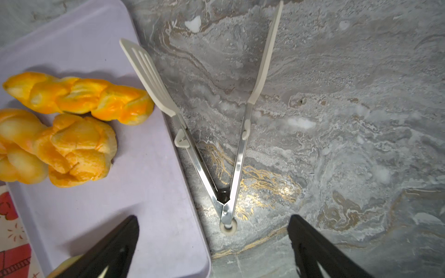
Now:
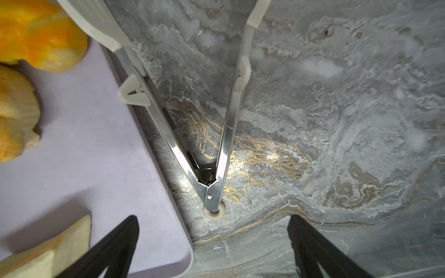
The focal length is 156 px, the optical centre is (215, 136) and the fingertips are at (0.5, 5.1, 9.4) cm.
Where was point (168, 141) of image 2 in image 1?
[198, 169]
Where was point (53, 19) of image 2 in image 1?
[141, 100]
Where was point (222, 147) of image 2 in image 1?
[234, 175]
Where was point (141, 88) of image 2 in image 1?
[185, 137]
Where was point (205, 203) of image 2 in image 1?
[222, 218]
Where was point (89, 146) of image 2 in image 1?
[142, 173]
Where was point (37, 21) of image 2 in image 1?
[133, 101]
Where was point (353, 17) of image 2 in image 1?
[318, 92]
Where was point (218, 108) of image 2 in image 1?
[231, 148]
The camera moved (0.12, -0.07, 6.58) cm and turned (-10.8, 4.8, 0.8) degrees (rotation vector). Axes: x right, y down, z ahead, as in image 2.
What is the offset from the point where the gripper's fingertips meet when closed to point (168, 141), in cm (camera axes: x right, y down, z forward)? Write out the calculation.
Same point in image 1: (198, 169)
Lens distortion: small
With the camera's turn undone = (198, 169) rotated by (10.8, -4.8, -0.8) degrees = (185, 140)
Shift in x = 185 - 168 = 17 px
Pixels from centre = 185 - 215 = -30 px
Depth = (focal length * move right - pixels from centre * move ahead) / shift = (156 * 0.12 - (-30) * 6.58) / 17 = (18.72 - (-197.4)) / 17 = 216.12 / 17 = 12.7 cm
Right of the camera = (x - centre x) * depth / focal length = (168 - 215) * 12.7 / 156 = -3.8 cm
Down from the camera = (y - centre y) * depth / focal length = (141 - 136) * 12.7 / 156 = 0.4 cm
Offset = (right, down, depth) - fingertips = (-3.8, 0.4, 12.7) - (0.5, 5.1, 9.4) = (-4.3, -4.7, 3.3) cm
Would the fingertips close on that exact spot? no
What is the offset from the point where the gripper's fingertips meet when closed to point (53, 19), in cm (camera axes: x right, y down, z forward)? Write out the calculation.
Same point in image 1: (141, 100)
Lens distortion: small
With the camera's turn undone = (141, 100) rotated by (10.8, -4.8, -0.8) degrees = (118, 66)
Shift in x = 118 - 53 = 65 px
Pixels from centre = 118 - 215 = -97 px
Depth = (focal length * move right - pixels from centre * move ahead) / shift = (156 * 0.12 - (-97) * 6.58) / 65 = (18.72 - (-638.26)) / 65 = 656.98 / 65 = 10.1 cm
Right of the camera: about -10.5 cm
Down from the camera: about -7.1 cm
Offset = (right, down, depth) - fingertips = (-10.5, -7.1, 10.1) - (0.5, 5.1, 9.4) = (-11.0, -12.2, 0.7) cm
Would the fingertips close on that exact spot? no
